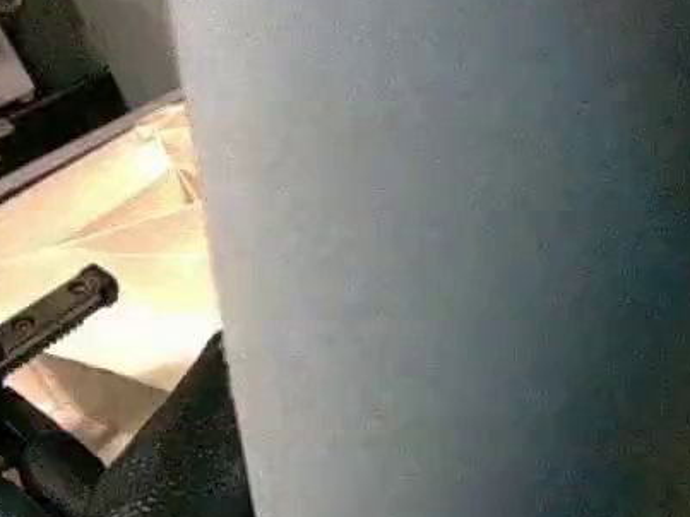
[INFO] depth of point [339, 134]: 4.4 cm
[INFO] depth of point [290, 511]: 6.7 cm
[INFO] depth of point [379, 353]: 5.1 cm
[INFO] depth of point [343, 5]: 4.0 cm
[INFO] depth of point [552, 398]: 4.9 cm
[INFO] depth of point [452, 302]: 4.6 cm
